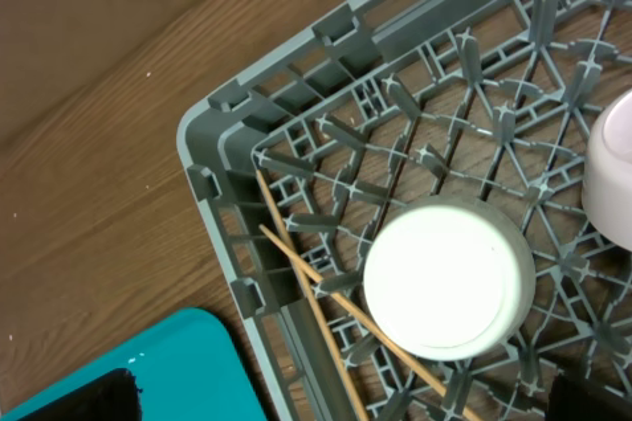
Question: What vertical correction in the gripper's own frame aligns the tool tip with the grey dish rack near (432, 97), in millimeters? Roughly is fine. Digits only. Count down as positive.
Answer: -28

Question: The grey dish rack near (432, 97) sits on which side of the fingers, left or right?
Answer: right

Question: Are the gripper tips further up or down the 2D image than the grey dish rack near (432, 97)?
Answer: down

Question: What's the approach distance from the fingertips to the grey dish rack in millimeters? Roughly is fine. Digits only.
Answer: 303

